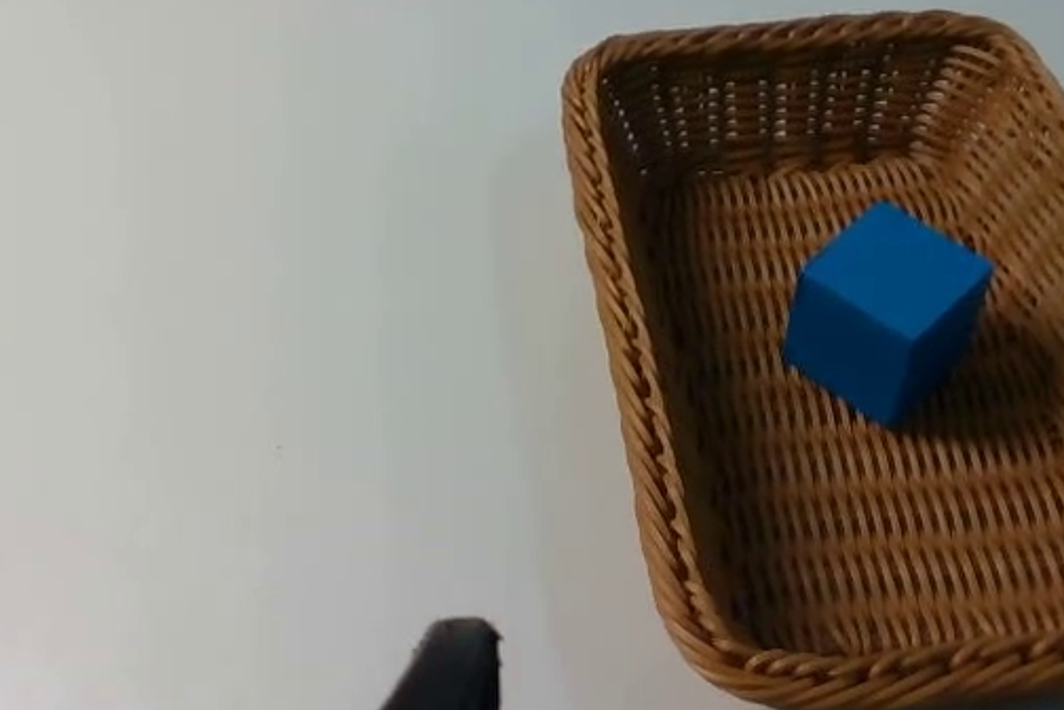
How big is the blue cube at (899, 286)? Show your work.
Real size ≈ 6.9 cm
Edge pixels: (831, 389), (936, 231)
Apparent size = √((936 − 831)² + (389 − 231)²) = 190 px
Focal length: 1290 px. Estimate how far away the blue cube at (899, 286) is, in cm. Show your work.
Depth = focal length × real size ÷ apparent size = 1290 × 6.9 ÷ 190 = 46.8 cm
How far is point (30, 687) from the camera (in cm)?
42.6
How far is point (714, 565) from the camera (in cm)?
44.1
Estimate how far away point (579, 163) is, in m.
0.50
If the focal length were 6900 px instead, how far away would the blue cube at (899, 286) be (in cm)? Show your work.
Depth = focal length × real size ÷ apparent size = 6900 × 6.9 ÷ 190 = 250.6 cm
